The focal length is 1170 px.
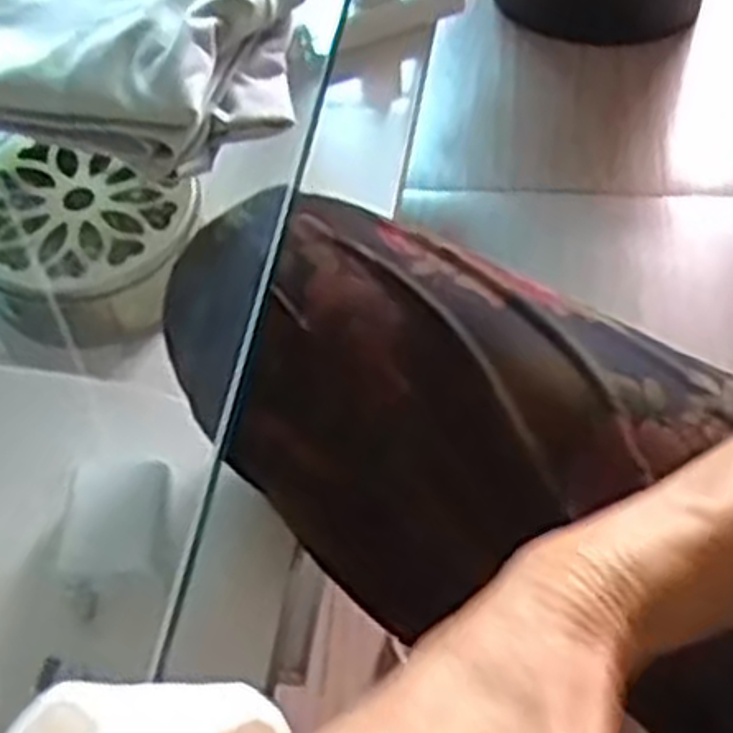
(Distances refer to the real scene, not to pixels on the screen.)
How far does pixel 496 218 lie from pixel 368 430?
0.639m

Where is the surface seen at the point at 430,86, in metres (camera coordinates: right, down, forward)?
(0.064, -0.276, 1.128)

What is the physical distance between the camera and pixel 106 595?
1.888 ft

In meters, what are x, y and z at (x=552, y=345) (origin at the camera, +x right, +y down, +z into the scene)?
(0.077, -0.009, 0.478)

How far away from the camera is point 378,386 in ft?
1.570

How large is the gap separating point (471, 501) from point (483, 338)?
6.6 centimetres

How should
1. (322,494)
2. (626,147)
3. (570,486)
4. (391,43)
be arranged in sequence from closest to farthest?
(570,486) < (322,494) < (391,43) < (626,147)

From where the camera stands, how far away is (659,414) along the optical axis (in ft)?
1.540

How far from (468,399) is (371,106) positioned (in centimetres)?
49.0

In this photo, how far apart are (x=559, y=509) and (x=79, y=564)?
226mm

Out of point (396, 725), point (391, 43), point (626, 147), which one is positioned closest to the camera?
point (396, 725)

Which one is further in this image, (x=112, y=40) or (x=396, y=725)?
(x=112, y=40)

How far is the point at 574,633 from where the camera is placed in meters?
0.307

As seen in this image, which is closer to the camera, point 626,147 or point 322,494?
point 322,494

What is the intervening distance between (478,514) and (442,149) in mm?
711

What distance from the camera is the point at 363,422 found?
484mm

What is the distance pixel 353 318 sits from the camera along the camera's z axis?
0.483 meters

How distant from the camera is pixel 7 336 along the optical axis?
2.418ft

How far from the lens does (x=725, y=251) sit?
41.36 inches

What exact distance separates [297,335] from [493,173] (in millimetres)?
715

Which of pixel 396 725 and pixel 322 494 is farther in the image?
pixel 322 494

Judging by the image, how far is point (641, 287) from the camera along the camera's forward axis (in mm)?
1083

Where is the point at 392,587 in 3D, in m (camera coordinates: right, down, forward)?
(0.014, 0.099, 0.551)
